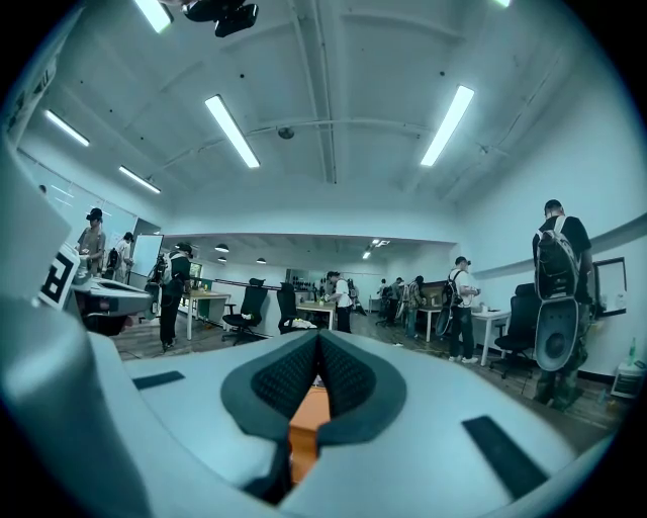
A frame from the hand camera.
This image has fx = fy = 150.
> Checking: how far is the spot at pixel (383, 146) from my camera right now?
85 in
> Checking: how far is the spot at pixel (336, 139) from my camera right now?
82 in
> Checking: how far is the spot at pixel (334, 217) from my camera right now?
120 in
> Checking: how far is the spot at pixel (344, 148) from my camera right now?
88 in
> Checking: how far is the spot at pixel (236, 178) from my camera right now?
131 in
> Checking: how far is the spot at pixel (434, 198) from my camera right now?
112 in
